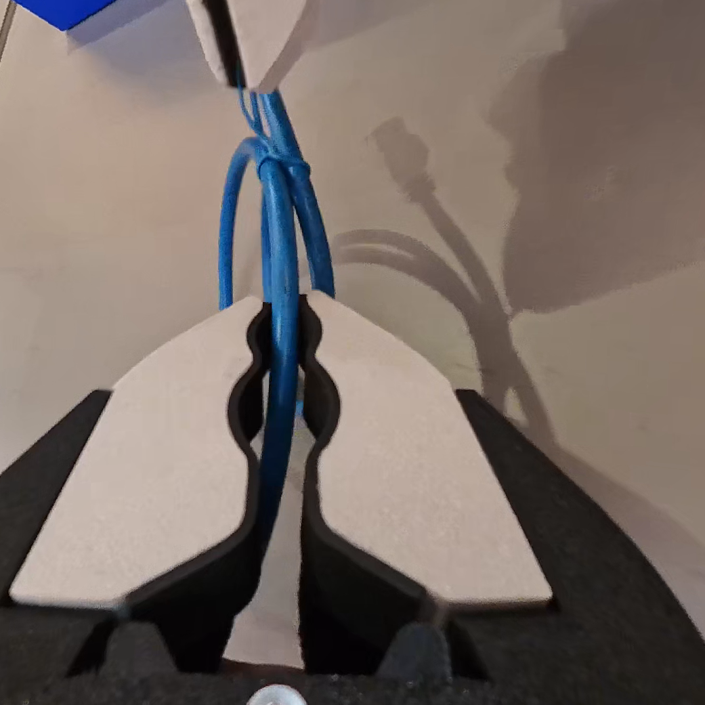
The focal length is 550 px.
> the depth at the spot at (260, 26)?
approx. 112 mm
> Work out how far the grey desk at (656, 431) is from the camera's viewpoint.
approx. 161 mm
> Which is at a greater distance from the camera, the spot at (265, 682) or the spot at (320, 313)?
the spot at (320, 313)
